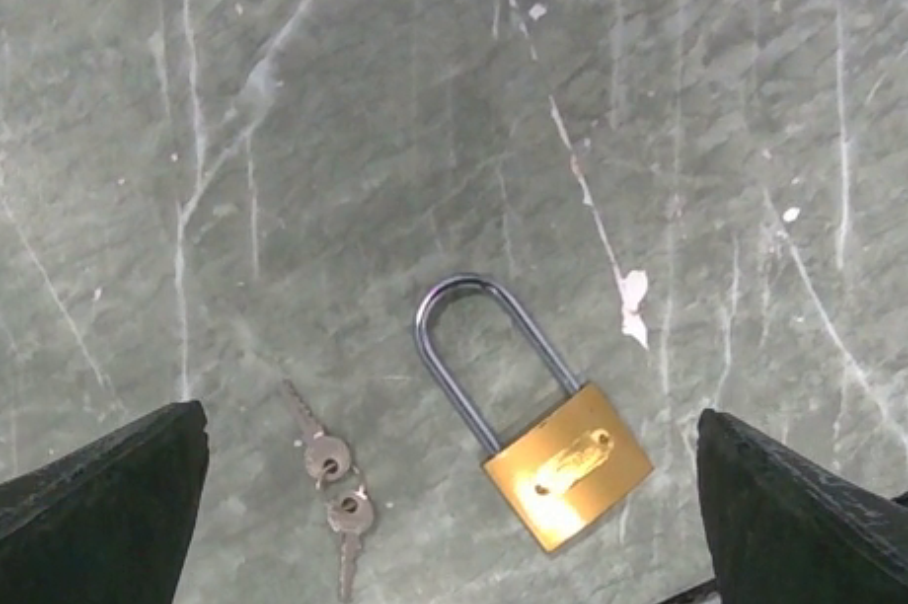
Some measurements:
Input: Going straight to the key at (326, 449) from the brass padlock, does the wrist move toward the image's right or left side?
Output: left
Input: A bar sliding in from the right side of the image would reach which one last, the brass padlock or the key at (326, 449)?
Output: the key
